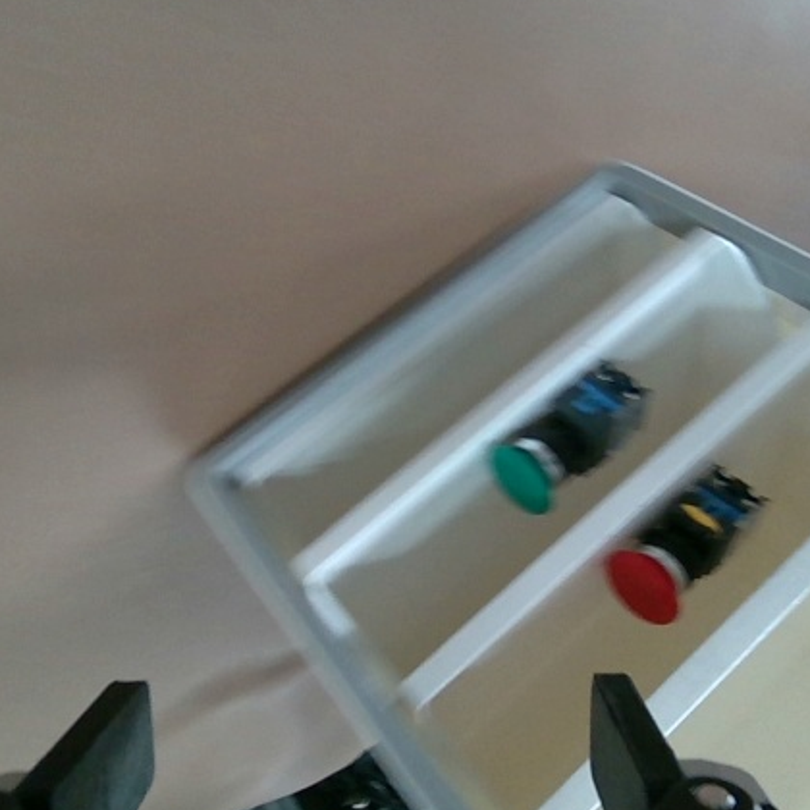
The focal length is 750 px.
How far left/right must the TCP travel to sit in line with the green-capped button?
[1] 5.5 cm right
[2] 5.5 cm left
[1]
What's the approach distance from the fingertips to the green-capped button?
[1] 17.8 cm
[2] 29.0 cm
[1]
Which one, up or down in the camera frame, makes the tool point straight at the green-capped button?
[1] down
[2] up
[2]
